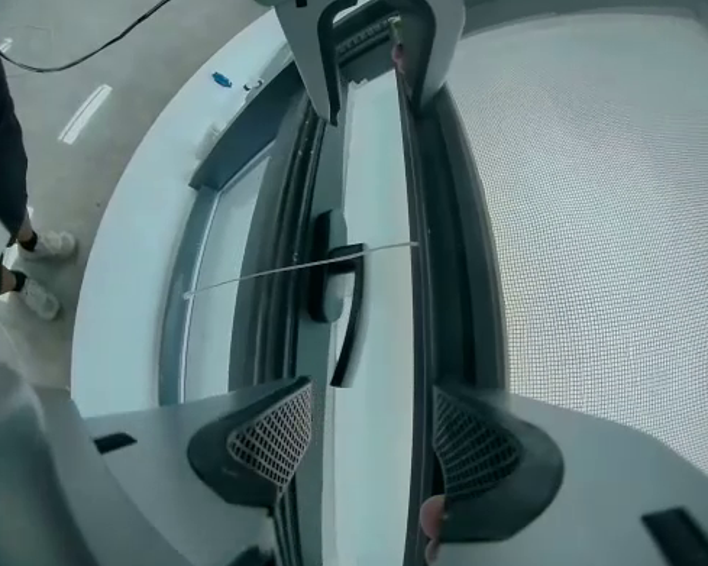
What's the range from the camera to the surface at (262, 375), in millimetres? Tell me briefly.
Roughly 162 mm from the viewpoint.

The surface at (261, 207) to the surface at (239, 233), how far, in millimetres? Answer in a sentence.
It's about 423 mm.

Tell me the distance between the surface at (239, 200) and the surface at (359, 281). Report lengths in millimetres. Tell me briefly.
Approximately 632 mm.

